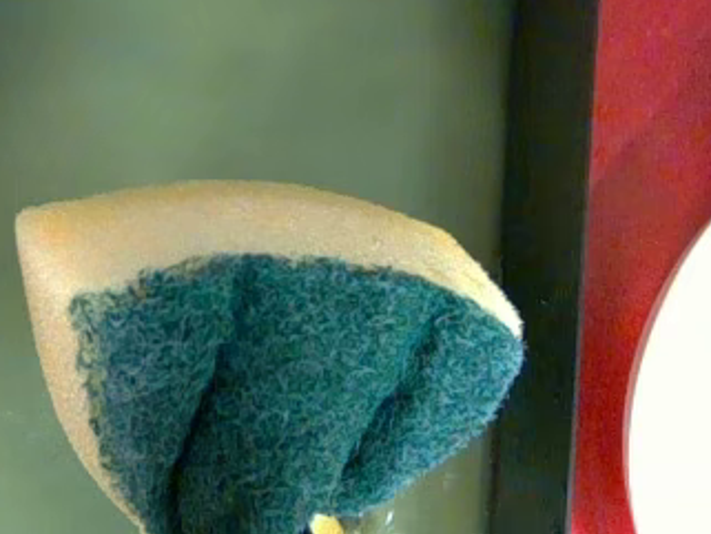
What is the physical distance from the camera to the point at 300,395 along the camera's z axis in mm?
73

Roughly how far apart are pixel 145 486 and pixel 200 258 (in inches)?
1.01

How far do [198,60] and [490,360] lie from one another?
0.145m

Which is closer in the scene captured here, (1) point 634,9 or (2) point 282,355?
(2) point 282,355

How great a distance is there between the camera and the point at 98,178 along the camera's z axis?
19.3 centimetres

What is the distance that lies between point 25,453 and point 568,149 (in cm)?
16.3

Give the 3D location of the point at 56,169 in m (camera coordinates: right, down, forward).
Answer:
(-0.083, -0.027, 0.191)

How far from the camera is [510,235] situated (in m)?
0.201

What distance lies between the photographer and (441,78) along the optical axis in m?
0.204

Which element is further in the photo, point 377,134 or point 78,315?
point 377,134

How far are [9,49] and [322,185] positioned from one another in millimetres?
94

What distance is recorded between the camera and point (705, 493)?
0.694 ft

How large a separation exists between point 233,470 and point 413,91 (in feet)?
0.490

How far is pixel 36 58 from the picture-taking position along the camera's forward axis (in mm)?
191

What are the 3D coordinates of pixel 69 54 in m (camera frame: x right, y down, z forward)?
(-0.079, -0.059, 0.192)

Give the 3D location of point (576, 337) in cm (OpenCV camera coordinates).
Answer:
(5.0, 1.6, 17.2)

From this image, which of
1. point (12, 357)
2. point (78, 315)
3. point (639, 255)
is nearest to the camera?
point (78, 315)

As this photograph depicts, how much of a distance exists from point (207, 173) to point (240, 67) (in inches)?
1.20

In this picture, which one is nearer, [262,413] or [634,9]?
[262,413]

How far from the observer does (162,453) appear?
0.073 meters

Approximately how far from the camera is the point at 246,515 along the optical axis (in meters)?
0.074

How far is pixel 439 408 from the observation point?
0.082 meters

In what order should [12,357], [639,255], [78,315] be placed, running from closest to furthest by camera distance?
[78,315], [12,357], [639,255]
